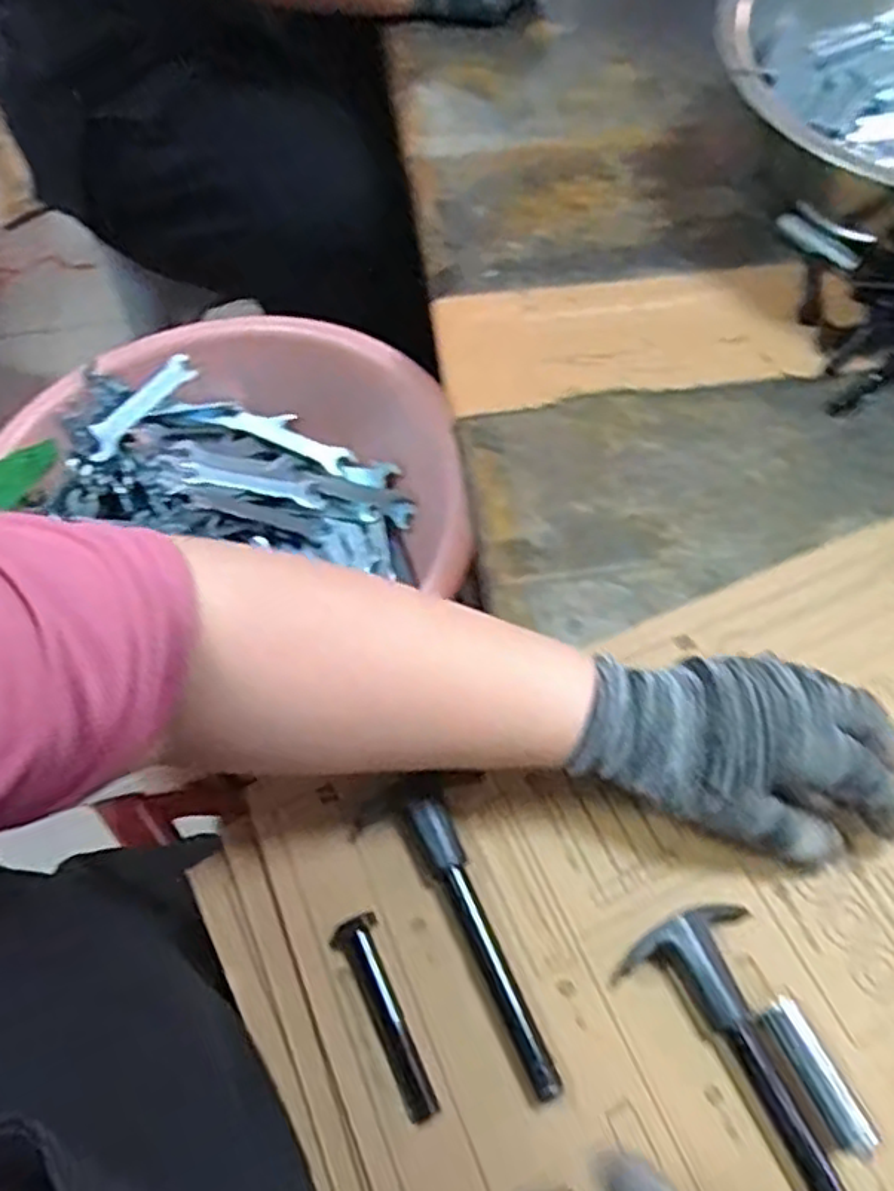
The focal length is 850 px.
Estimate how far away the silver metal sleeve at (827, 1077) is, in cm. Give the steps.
Edges: (773, 1002), (868, 1156)
Physical size ≈ 6.7 cm
Size in the image = √((868 - 773)² + (1156 - 1002)²) = 181 px
Depth = focal length · physical size / size in the image = 850 · 6.7 / 181 = 31.5 cm
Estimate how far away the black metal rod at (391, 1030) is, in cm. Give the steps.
Edges: (349, 918), (419, 1124)
Physical size ≈ 8.3 cm
Size in the image = √((419 - 349)² + (1124 - 918)²) = 218 px
Depth = focal length · physical size / size in the image = 850 · 8.3 / 218 = 32.4 cm
